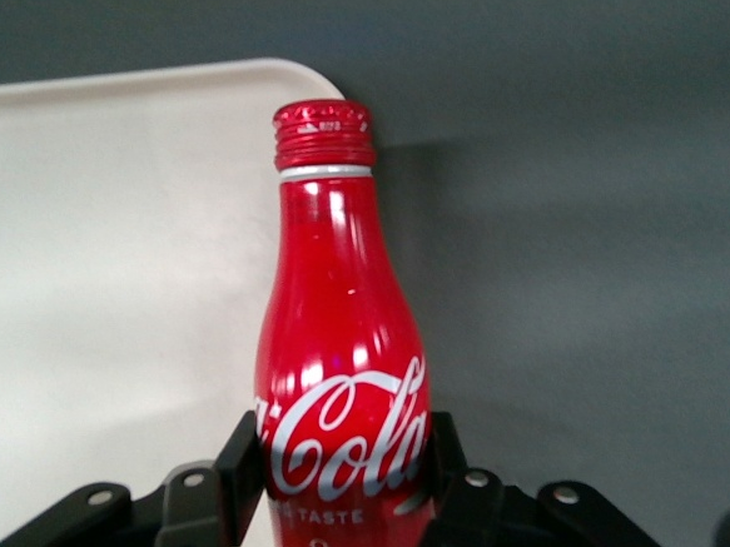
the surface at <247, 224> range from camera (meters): 0.202
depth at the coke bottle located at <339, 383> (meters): 0.126
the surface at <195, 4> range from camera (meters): 0.194
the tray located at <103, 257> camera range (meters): 0.203
